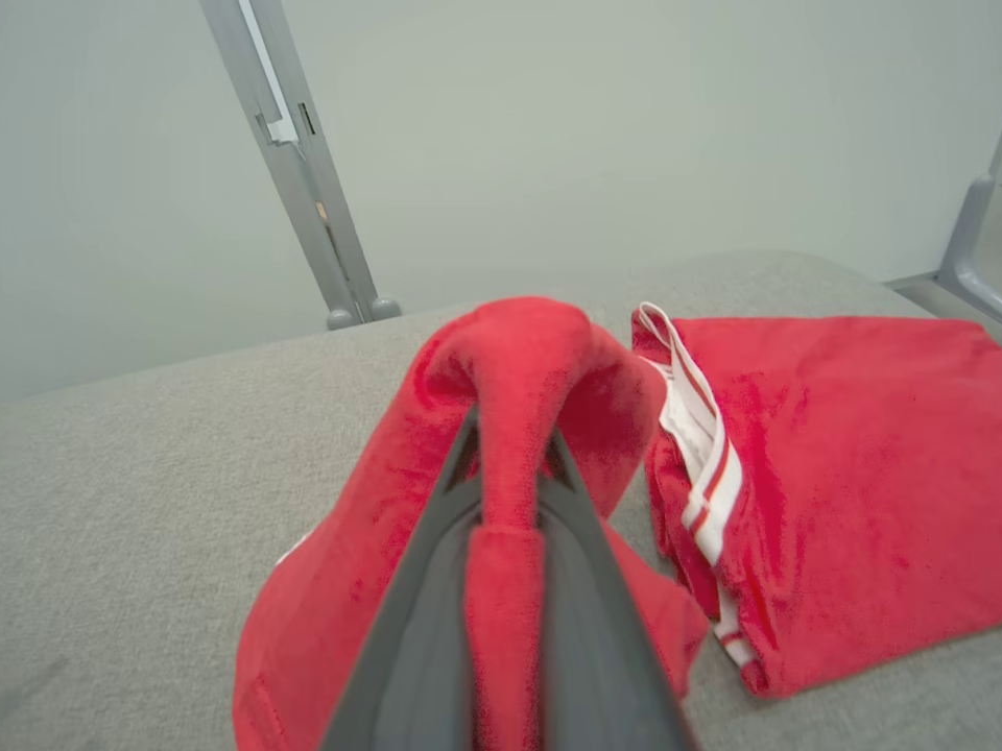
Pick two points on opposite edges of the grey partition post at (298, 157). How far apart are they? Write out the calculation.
Real size ~ 7.7 cm
Edges: (269, 169), (327, 146)
Size in the image = sqrt((327 - 269)**2 + (169 - 146)**2) = 62 px
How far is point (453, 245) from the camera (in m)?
0.723
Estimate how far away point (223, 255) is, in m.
0.681
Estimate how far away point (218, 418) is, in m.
0.349
